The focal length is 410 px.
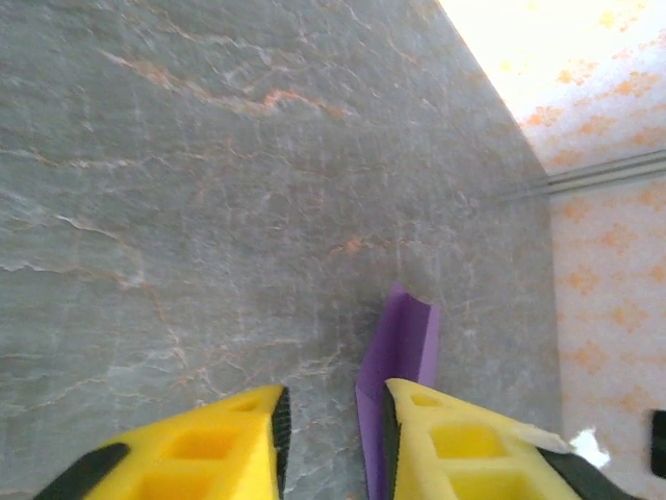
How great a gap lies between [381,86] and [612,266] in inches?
24.18

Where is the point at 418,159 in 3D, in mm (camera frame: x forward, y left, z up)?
(394, -87, 88)

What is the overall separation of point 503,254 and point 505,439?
1.696ft

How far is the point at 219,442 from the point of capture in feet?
0.23

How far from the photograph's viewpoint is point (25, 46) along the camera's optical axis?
16.0cm

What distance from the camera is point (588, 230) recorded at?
2.527 ft

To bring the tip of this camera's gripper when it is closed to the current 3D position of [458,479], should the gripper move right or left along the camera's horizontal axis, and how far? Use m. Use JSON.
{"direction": "right", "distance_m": 0.017}

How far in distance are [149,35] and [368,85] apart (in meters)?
0.19

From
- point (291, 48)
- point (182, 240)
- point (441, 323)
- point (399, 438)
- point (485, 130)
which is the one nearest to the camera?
point (399, 438)

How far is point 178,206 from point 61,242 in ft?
0.18

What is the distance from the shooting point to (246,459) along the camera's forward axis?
0.06 meters

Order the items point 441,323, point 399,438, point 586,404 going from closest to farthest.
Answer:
1. point 399,438
2. point 441,323
3. point 586,404

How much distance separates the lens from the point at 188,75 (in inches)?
8.44

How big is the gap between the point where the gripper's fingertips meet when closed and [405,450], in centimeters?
3.2

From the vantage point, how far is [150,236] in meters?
0.19

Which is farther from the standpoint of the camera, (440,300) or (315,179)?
(440,300)

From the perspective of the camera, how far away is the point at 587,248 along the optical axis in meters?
0.76

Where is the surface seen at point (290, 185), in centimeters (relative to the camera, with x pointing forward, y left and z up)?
(26.0, 2.4, 4.1)

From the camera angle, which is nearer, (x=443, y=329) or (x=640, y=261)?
(x=443, y=329)

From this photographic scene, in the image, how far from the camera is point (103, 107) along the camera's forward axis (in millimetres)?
179

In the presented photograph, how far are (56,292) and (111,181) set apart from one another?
5.2 cm

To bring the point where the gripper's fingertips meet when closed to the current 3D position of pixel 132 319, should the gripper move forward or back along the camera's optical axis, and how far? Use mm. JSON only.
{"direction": "forward", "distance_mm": 83}

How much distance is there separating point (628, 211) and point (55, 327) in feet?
2.89

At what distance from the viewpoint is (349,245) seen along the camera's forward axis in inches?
11.67

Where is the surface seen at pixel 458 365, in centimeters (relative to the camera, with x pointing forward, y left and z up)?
(40.1, -12.8, -11.2)

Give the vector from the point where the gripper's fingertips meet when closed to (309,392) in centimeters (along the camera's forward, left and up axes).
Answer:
(15.5, 1.2, -5.1)

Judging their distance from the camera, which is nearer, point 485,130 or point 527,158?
point 485,130
